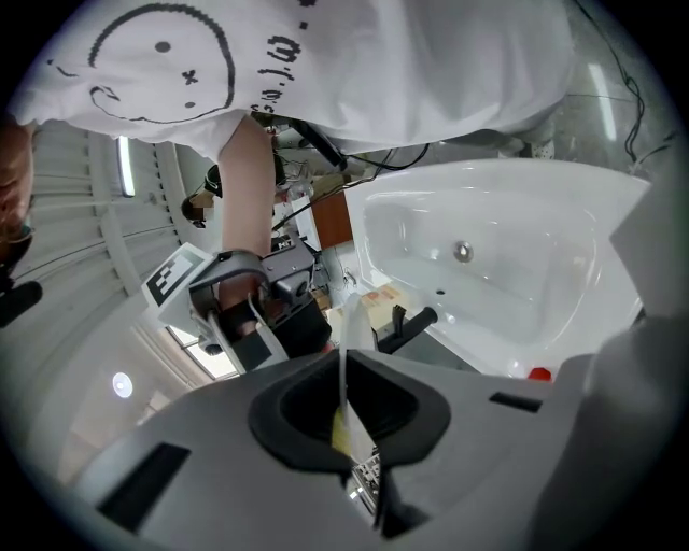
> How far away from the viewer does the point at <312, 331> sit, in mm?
138mm
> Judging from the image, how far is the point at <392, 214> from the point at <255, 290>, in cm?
38.2cm
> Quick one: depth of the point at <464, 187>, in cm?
21.9cm
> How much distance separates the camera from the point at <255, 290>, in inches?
4.8in
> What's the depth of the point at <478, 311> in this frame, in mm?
268mm
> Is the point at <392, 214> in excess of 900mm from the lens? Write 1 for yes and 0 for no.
0
